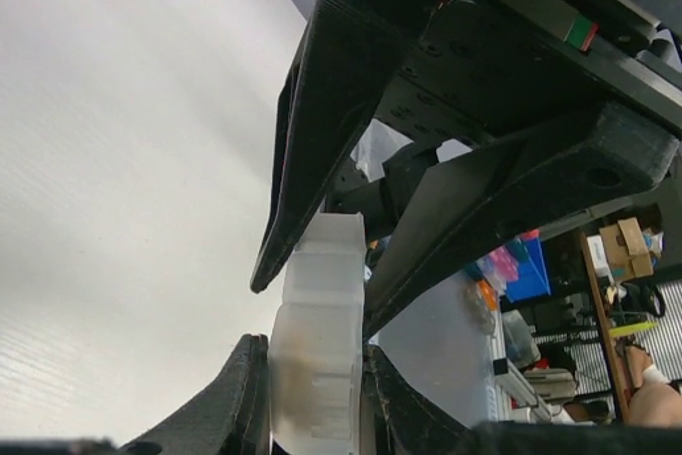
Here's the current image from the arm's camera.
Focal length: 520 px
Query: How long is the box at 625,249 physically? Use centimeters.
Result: Best guess, 32.2 centimeters.
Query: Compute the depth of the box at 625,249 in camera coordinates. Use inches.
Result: 113.8 inches, roughly.
